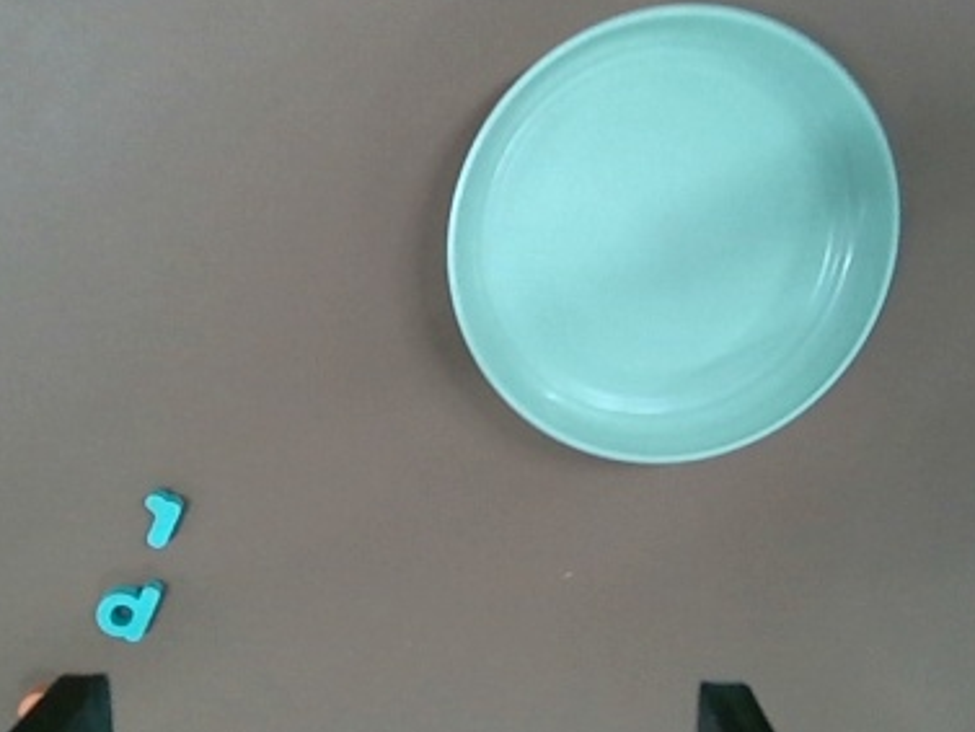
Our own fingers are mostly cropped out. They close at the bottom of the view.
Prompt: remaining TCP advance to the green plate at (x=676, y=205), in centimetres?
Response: about 29 centimetres

